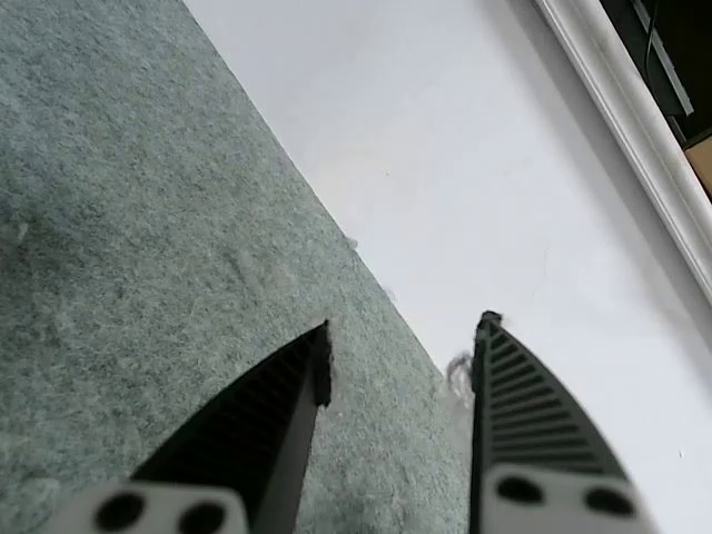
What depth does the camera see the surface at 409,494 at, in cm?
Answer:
35.0 centimeters.
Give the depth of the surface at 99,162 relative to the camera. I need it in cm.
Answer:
The camera is 26.6 centimeters from the surface at 99,162.
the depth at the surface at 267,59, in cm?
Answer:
43.9 centimeters, roughly.
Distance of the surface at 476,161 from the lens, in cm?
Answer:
Close to 42.6 centimeters.
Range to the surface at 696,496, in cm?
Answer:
It's 48.8 centimeters away.
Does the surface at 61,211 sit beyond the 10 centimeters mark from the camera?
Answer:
yes
